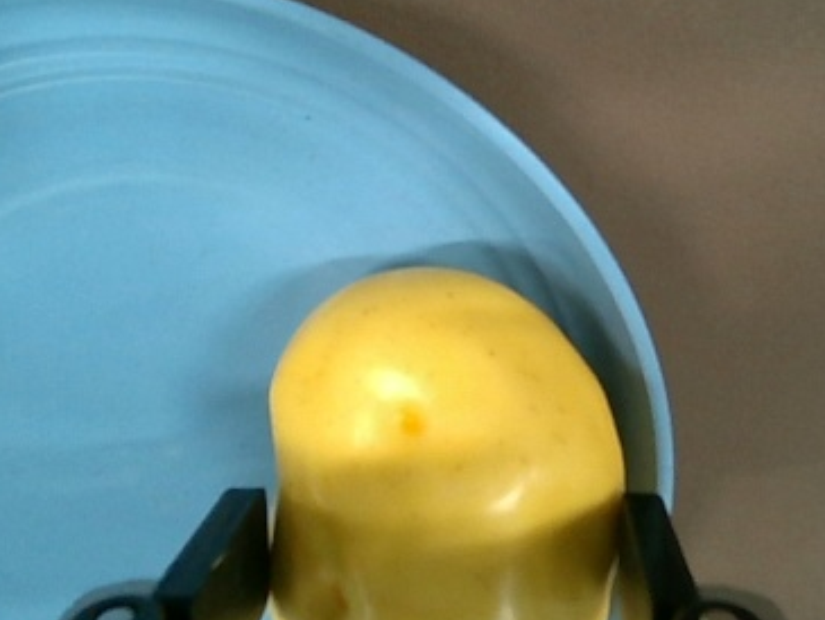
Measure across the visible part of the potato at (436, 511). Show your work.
Real size ≈ 5.9 cm
Edge pixels: (276, 511), (624, 511)
Size in the image = 624 − 276 = 348 px
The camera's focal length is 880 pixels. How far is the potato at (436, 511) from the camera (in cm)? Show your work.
Distance from the camera = focal length × real size / size in the image = 880 × 5.9 / 348 = 14.9 cm
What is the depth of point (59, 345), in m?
0.173
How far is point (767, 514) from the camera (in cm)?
19.8
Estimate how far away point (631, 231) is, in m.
0.175
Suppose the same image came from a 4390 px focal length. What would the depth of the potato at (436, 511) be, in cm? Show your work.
Distance from the camera = focal length × real size / size in the image = 4390 × 5.9 / 348 = 74.4 cm
